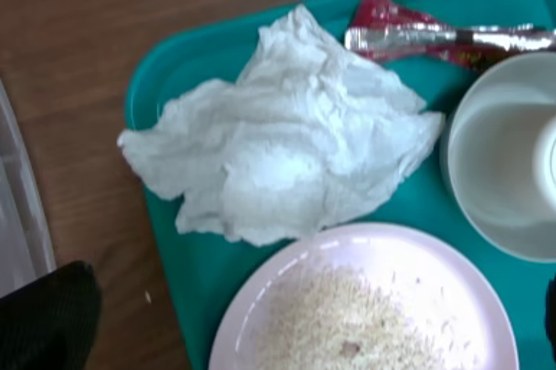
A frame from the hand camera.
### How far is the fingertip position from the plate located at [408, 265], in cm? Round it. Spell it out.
twenty-one centimetres

